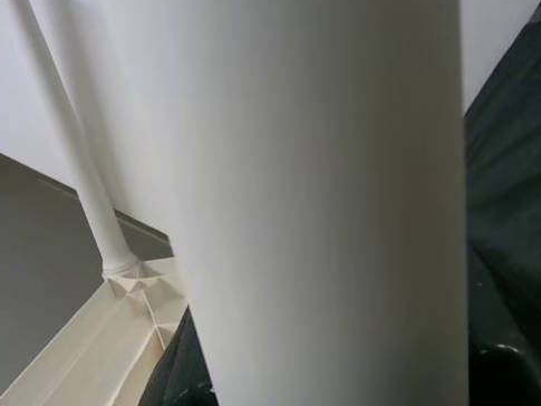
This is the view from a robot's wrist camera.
Is distance camera to the surface at (x=382, y=87) smaller than 30 millimeters? (yes/no)
No.
Straight-line distance, the surface at (x=175, y=54) to the surface at (x=274, y=384)?
It comes to 45 millimeters.
Give an estimate of the distance between the surface at (x=367, y=253) and the surface at (x=158, y=397).
Best guess: 35 millimeters.
Let me know whether the surface at (x=158, y=397) is farther from the camera than 30 millimeters. (yes/no)
Yes.
